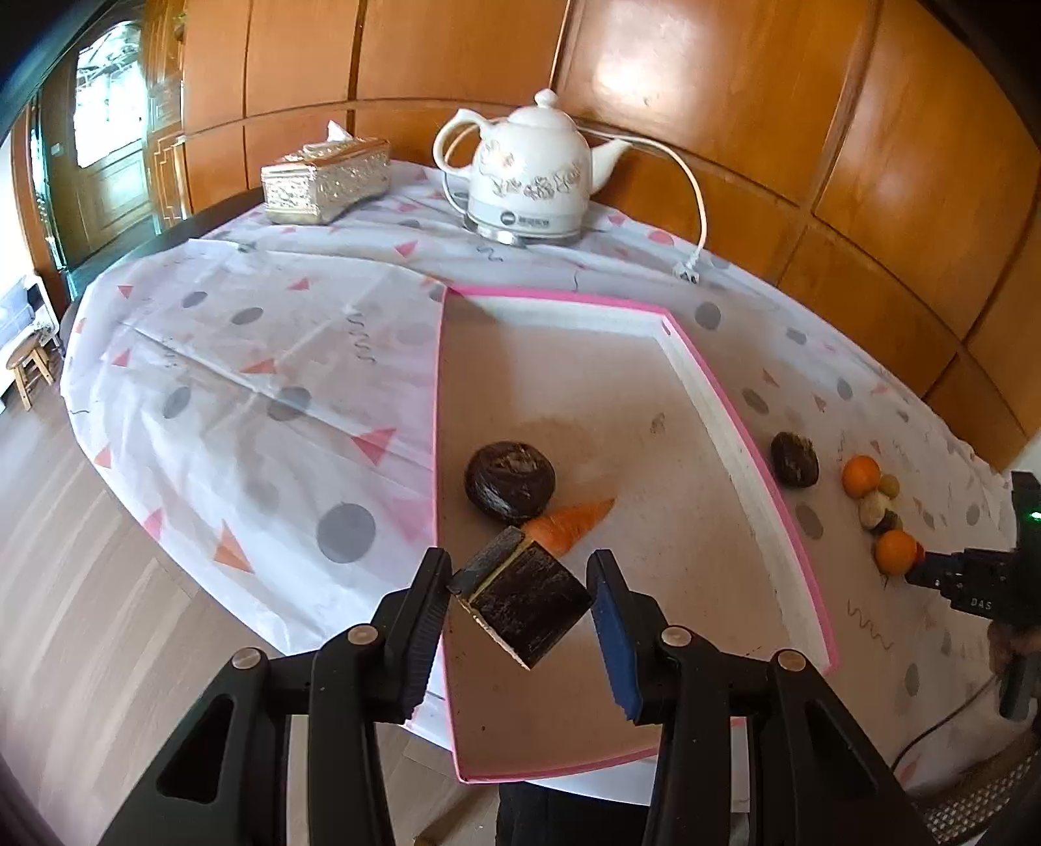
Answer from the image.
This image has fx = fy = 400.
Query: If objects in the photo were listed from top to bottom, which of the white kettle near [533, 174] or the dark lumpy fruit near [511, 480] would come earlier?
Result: The white kettle
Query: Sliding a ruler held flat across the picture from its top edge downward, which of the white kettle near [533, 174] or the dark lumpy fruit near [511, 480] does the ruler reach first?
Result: The white kettle
